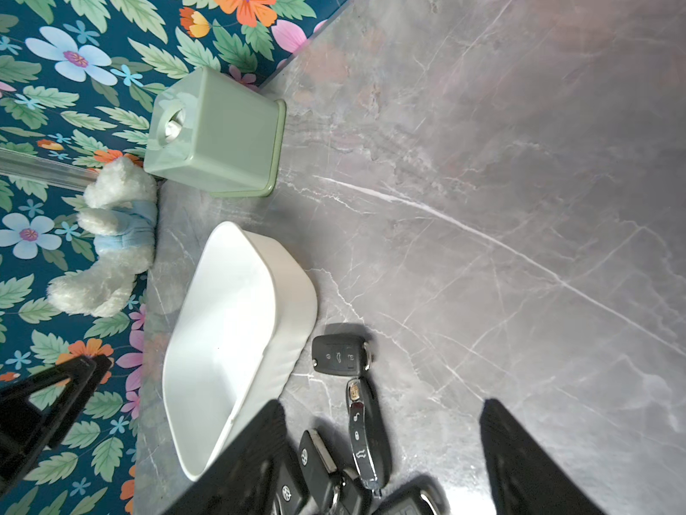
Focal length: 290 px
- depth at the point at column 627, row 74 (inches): 6.1
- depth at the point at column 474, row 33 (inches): 8.8
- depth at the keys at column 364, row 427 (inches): 9.5
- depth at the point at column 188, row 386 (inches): 14.8
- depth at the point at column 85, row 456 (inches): 25.8
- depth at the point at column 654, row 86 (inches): 5.7
